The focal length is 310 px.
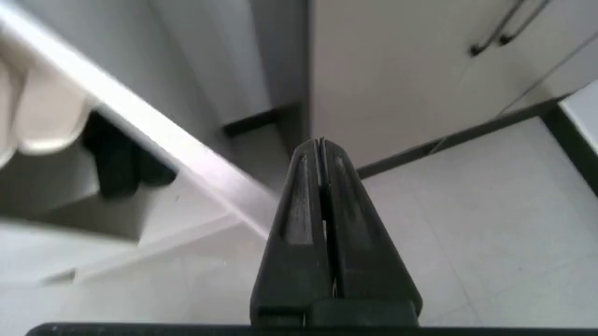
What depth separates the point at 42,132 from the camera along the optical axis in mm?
352

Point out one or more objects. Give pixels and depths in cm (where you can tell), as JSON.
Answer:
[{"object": "white slipper", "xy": [38, 111], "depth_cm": 36.0}, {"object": "black slipper", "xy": [118, 160]}, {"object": "open cabinet door", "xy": [168, 145]}]
